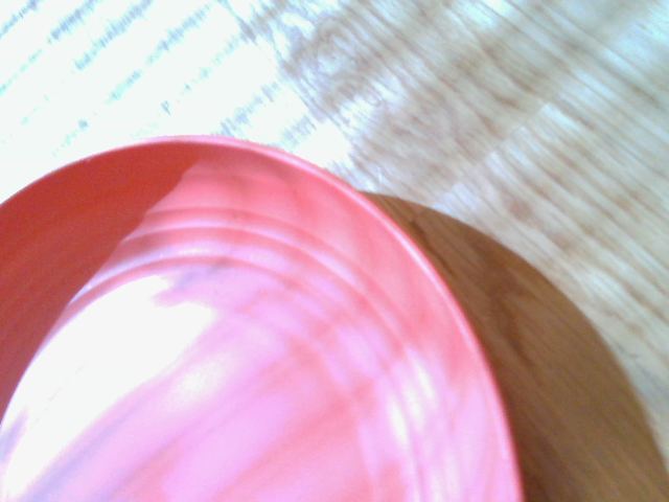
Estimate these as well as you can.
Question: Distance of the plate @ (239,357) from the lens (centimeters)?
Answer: 17cm.

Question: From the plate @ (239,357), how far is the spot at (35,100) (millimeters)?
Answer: 122mm.

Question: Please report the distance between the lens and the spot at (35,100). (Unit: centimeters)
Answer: 22cm.

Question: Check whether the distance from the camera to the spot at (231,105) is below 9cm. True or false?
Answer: False.

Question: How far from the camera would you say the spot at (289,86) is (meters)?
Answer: 0.19m.

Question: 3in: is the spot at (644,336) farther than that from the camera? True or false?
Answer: True.

